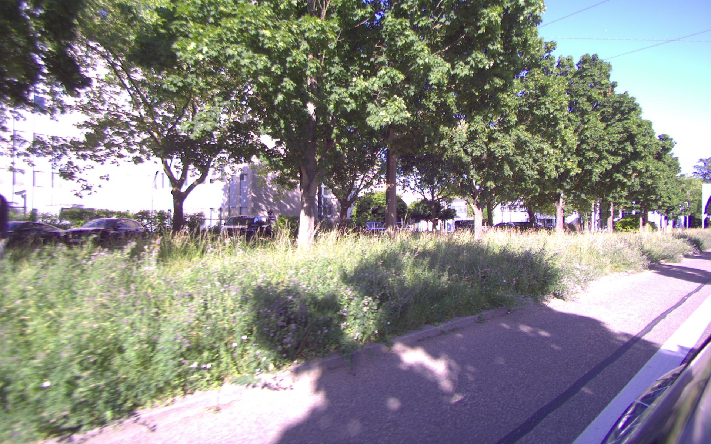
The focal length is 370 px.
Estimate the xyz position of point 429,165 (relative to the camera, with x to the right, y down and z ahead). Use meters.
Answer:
(3.98, -2.53, 18.70)

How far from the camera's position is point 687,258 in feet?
47.7

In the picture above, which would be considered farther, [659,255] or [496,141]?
[496,141]

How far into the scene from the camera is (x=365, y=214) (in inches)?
1799

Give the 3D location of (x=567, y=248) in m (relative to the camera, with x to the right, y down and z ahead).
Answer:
(5.54, 0.74, 9.40)

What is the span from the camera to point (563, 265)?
25.8ft

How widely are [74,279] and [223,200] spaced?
35.3m

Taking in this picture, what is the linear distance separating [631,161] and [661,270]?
1844cm

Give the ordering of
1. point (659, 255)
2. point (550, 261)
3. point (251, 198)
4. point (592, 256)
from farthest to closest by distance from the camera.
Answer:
point (251, 198) > point (659, 255) > point (592, 256) > point (550, 261)

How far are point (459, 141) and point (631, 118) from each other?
1464 cm

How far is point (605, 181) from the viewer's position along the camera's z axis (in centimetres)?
3049

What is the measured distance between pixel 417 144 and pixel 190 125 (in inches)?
314

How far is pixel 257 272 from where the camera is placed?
5.58 meters

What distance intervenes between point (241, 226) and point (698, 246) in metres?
24.1

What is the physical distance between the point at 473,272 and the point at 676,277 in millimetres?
7743

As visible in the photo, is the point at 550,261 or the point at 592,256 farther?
the point at 592,256

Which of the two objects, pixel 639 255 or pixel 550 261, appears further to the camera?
pixel 639 255

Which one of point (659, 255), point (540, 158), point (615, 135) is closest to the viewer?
point (659, 255)

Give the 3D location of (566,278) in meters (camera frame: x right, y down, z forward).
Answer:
(4.18, 1.13, 7.13)

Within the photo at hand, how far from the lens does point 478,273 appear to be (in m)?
6.13

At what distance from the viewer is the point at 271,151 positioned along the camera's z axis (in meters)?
12.2

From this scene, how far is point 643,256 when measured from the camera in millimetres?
11361

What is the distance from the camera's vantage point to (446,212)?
5326 centimetres
